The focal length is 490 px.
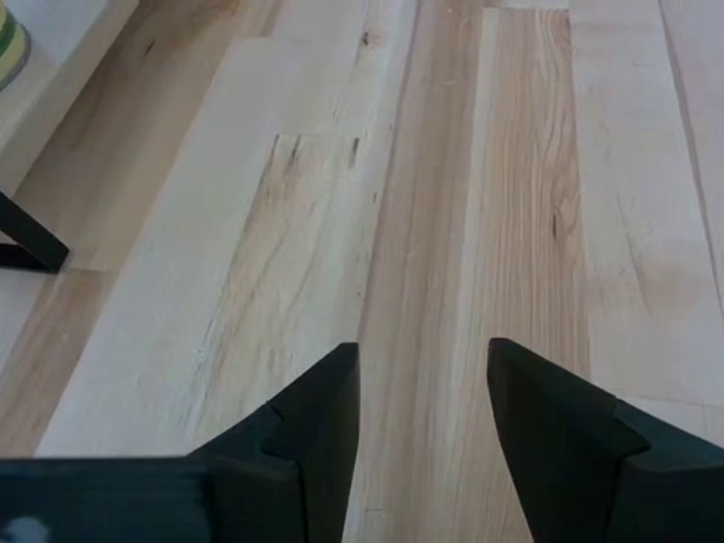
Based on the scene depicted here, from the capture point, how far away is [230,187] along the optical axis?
0.21m

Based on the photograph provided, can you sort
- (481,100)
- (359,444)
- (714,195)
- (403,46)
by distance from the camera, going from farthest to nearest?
(403,46) → (481,100) → (714,195) → (359,444)

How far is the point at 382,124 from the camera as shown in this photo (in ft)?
0.72

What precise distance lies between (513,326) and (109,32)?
0.21m

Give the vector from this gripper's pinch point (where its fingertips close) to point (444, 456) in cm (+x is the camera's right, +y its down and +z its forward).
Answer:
(1.1, 3.6, 3.8)

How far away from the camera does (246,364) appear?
0.17 m

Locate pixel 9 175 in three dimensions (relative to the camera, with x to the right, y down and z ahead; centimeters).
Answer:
(-12.3, -3.3, 17.3)

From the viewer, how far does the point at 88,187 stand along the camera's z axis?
0.22 meters

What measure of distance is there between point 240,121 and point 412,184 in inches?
3.58

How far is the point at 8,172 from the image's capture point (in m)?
0.17

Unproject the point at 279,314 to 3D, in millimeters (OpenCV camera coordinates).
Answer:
(-30, 16, 178)

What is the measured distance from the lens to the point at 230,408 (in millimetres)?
162

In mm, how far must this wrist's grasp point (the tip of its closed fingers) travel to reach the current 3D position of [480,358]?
58

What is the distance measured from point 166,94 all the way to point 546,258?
0.654 feet

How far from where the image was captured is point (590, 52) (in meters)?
0.23

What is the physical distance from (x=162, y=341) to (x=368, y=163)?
108mm

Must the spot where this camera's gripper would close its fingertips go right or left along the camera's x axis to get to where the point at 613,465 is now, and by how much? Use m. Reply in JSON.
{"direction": "right", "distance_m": 0.017}

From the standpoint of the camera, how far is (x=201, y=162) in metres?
0.22

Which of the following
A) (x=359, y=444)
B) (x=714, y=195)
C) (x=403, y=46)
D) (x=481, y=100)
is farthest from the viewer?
(x=403, y=46)

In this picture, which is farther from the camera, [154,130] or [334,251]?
[154,130]

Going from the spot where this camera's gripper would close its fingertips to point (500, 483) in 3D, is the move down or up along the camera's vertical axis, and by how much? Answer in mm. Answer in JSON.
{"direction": "down", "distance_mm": 42}

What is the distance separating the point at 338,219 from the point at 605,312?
0.10m

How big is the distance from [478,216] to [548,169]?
38mm

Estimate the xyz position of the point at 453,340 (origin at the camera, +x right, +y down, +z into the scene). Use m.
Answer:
(0.031, 0.023, 0.165)

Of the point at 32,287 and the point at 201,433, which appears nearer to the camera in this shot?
the point at 201,433

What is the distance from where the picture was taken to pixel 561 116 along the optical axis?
0.21 metres

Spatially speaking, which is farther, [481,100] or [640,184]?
[481,100]
